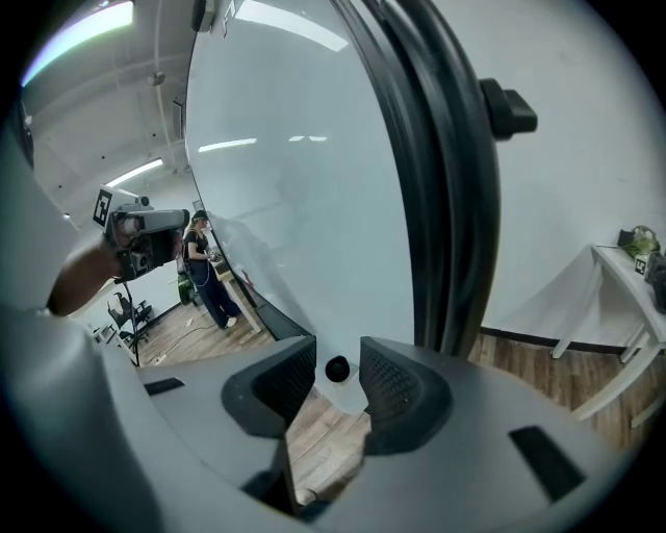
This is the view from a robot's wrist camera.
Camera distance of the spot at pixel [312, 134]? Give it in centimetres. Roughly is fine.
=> It's about 9 centimetres away.
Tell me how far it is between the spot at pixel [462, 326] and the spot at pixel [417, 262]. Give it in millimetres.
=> My estimate is 46 millimetres.
